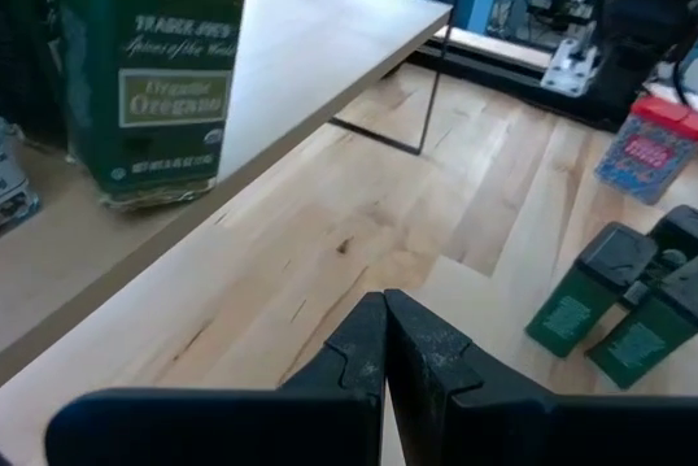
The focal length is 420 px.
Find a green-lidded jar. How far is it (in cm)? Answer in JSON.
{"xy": [615, 257], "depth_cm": 24.7}
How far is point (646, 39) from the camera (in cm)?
45.4
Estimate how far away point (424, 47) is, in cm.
61.1
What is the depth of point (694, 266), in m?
0.247
